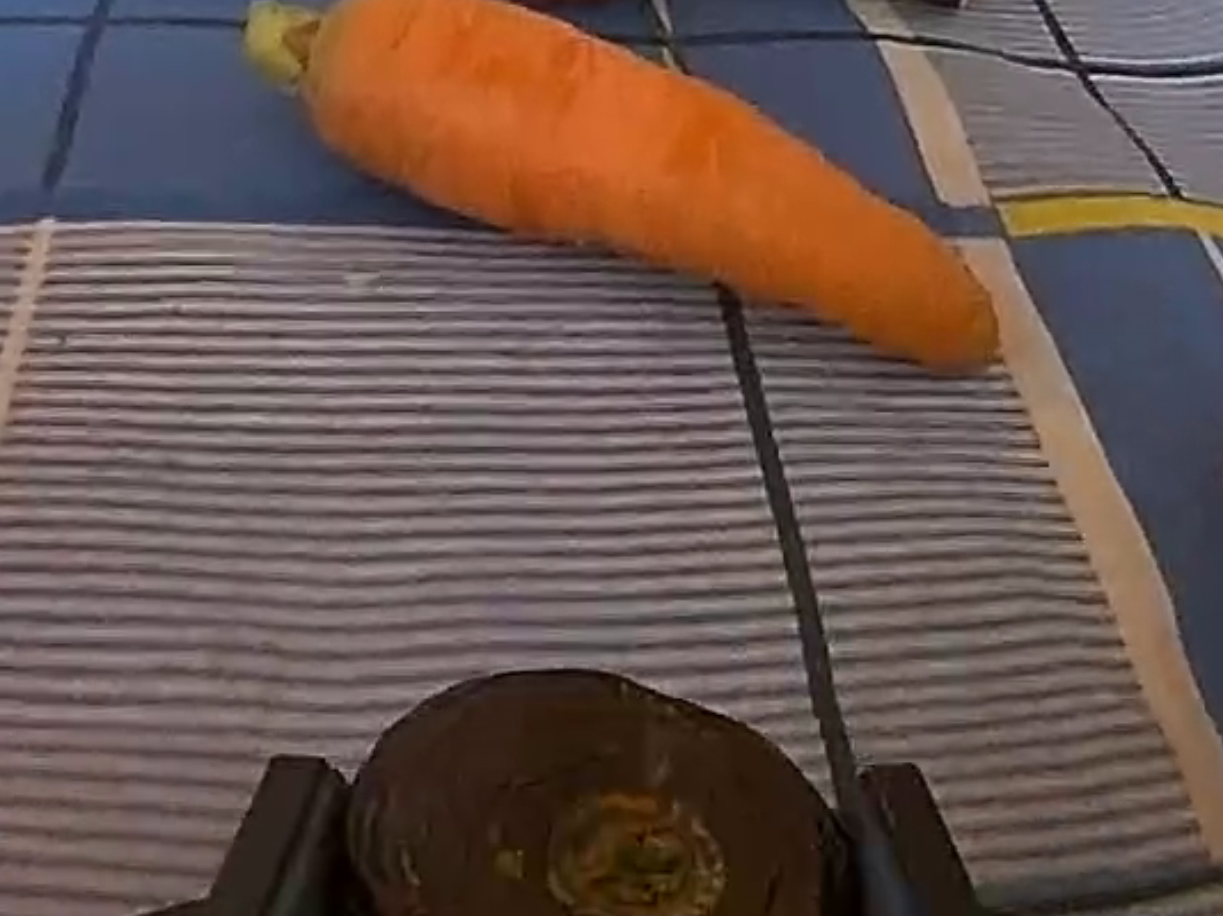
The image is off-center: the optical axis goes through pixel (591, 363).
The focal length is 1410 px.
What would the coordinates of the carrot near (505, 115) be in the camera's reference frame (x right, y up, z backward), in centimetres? (-1.0, 3.9, -17.4)
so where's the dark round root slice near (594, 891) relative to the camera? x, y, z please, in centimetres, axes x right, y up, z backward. (0.1, -3.5, -10.3)
